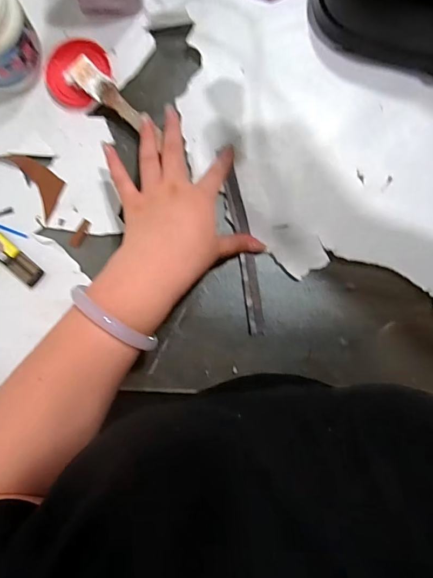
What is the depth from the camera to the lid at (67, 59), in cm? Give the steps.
Edges: (79, 37), (79, 110)
True span across the view ~ 8.0 cm
Span in pixels = 110 - 37 = 73 px
Focal length ~ 400 px
Depth = focal length * true span / span in pixels = 400 * 8.0 / 73 = 43.8 cm
